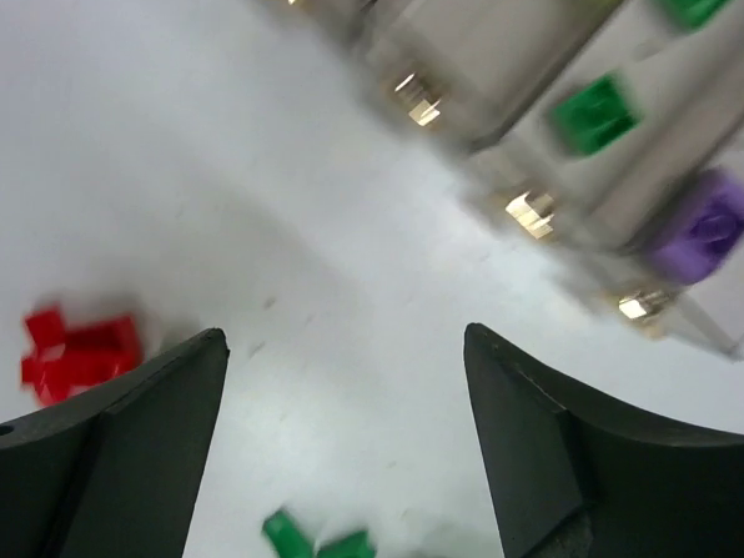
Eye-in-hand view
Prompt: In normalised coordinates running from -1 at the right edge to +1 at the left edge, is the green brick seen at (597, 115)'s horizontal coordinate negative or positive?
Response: negative

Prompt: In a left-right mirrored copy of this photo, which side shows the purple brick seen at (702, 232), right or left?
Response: left

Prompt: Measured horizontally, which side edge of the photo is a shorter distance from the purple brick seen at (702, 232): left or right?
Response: right

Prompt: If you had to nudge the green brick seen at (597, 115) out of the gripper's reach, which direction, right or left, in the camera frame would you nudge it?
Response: right

